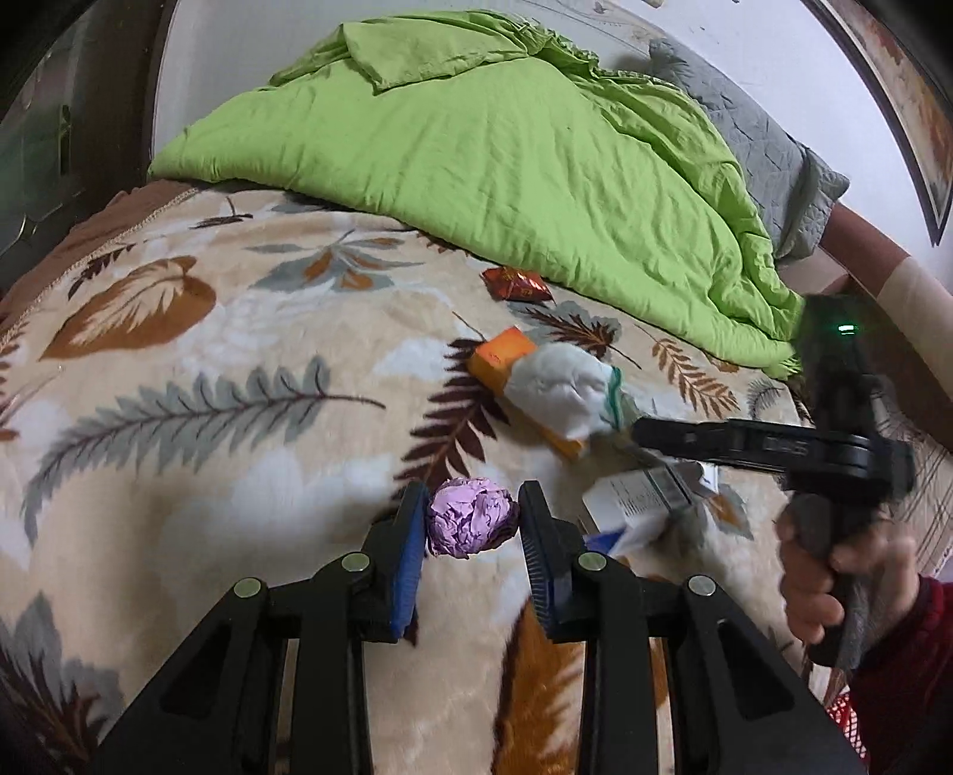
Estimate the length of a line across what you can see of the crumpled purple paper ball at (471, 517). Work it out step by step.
Real size: about 2.4 cm
Edge pixels: (471, 555), (473, 477)
Size in the image = sqrt((473 - 471)^2 + (555 - 477)^2) = 78 px
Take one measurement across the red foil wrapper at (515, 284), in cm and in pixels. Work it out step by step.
Real size: about 6.8 cm
Edge pixels: (483, 282), (548, 287)
Size in the image = sqrt((548 - 483)^2 + (287 - 282)^2) = 65 px
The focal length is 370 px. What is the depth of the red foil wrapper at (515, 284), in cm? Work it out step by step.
Distance = focal length * real size / size in the image = 370 * 6.8 / 65 = 38.7 cm
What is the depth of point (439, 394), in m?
0.239
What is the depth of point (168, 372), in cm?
17.1
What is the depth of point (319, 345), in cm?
21.9
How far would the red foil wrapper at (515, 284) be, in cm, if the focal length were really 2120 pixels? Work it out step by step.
Distance = focal length * real size / size in the image = 2120 * 6.8 / 65 = 221.8 cm
